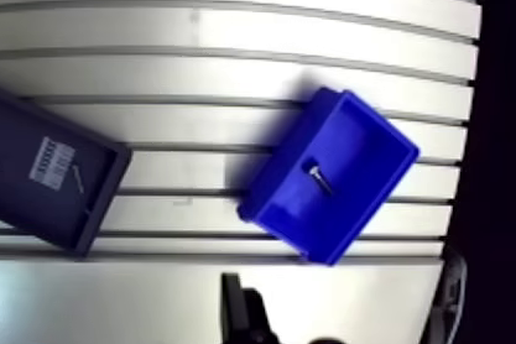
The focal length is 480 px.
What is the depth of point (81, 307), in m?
0.55
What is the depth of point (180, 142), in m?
0.49
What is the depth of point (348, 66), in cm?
46.3
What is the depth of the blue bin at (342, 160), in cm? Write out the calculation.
Real span ≈ 11.8 cm
Edges: (281, 143), (374, 213)
Span in the image = √((374 − 281)² + (213 − 143)²) = 116 px
Depth = focal length × real span ÷ span in the image = 480 × 11.8 ÷ 116 = 48.8 cm
